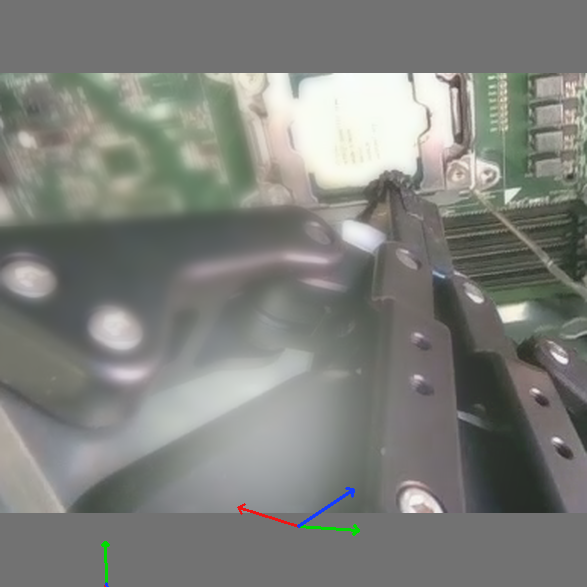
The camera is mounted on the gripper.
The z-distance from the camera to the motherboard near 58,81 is 22.2 cm.
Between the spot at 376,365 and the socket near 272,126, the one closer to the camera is the spot at 376,365.
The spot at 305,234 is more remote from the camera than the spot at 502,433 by 2.5 cm.
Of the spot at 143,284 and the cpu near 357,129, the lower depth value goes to the spot at 143,284.
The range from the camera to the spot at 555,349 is 11.8 cm.
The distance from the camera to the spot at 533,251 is 24.3 cm.
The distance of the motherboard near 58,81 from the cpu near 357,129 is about 11.0 cm.
